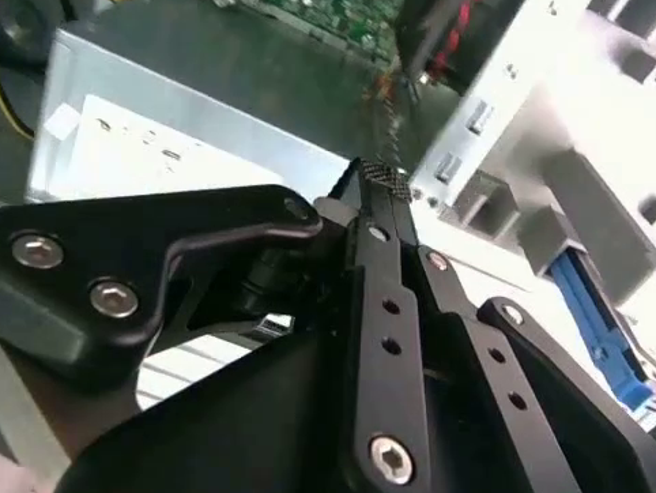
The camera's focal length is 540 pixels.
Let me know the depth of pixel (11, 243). About 7.2cm from the camera.
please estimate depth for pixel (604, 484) It's about 9.1cm away.
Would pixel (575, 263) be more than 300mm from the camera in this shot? Yes
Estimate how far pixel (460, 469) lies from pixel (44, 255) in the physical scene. It comes to 6.4cm.
